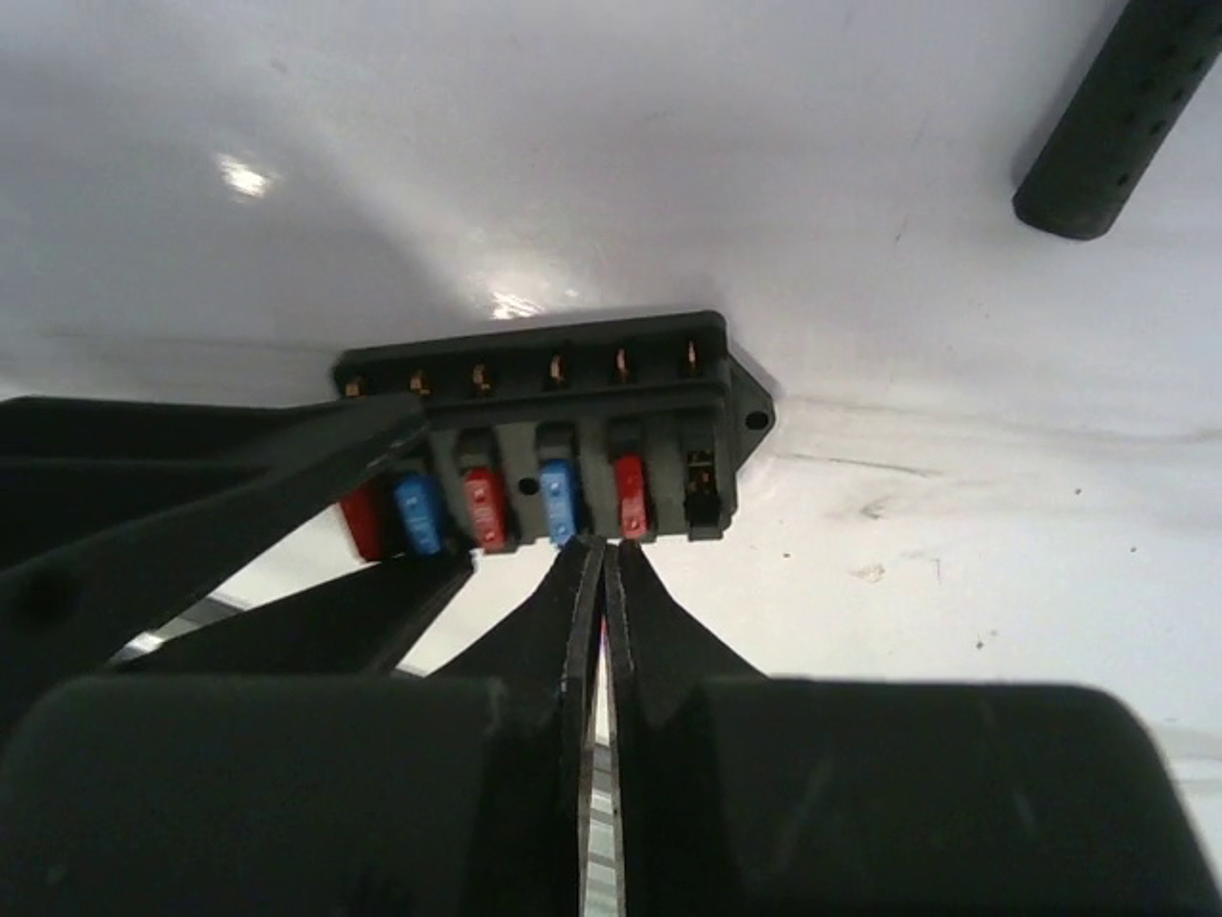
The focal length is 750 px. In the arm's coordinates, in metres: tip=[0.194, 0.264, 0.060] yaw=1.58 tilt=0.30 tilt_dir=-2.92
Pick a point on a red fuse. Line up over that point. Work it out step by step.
Red fuse: at (482, 486)
Going straight down, the gripper lands at: (597, 492)
Error right in the picture: about -0.024 m
Error up in the picture: about 0.004 m
Picture right, in the arm's axes = (cos(yaw), sin(yaw)) = (cos(1.58), sin(1.58)) = (-0.009, 1.000)
Picture up, in the arm's axes = (-sin(yaw), cos(yaw)) = (-1.000, -0.009)
Move = error right * picture right + error up * picture up = -0.024 * (-0.009, 1.000) + 0.004 * (-1.000, -0.009) = (-0.004, -0.024) m
New position = tip + move = (0.194, 0.264) + (-0.004, -0.024) = (0.190, 0.240) m
Distance to move = sqrt((-0.004)^2 + (-0.024)^2) = 0.024 m
Lined up already (within 0.02 m)? 0.024 >= 0.02, so no
